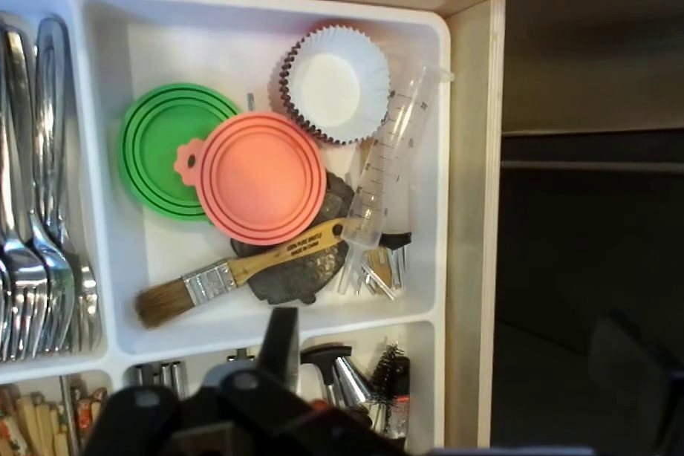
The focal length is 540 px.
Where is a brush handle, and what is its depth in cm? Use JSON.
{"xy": [324, 236], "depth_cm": 40.6}
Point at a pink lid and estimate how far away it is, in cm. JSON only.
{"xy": [254, 169], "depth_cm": 37.8}
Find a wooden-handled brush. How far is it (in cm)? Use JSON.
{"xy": [181, 294], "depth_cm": 37.7}
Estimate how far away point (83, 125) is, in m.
0.309
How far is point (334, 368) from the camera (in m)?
0.432
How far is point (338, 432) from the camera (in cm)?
9.1
